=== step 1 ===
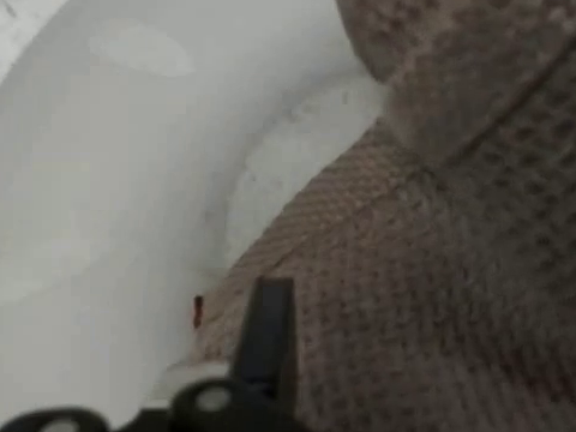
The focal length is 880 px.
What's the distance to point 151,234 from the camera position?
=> Its depth is about 23.7 cm.
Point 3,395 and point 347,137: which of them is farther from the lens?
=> The farther one is point 347,137.
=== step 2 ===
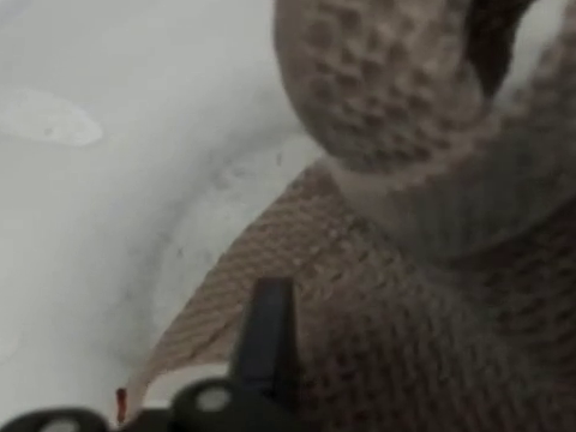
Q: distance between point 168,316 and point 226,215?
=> Looks like 2.9 cm.
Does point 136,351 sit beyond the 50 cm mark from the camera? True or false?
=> False.
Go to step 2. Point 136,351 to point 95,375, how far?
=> About 1.1 cm apart.
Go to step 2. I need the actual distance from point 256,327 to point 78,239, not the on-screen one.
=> That's roughly 8.1 cm.
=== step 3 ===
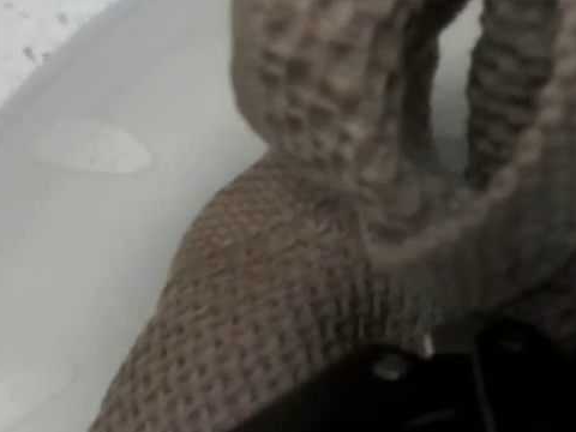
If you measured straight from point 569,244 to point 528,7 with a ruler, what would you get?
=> About 3.5 cm apart.
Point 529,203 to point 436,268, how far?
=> About 1.8 cm.
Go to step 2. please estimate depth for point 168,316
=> 22.1 cm.
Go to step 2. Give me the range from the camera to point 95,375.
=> Somewhere near 21.9 cm.
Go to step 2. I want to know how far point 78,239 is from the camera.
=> Close to 20.3 cm.
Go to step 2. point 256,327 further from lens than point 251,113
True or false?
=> False.
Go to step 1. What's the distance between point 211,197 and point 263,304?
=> It's about 10.9 cm.
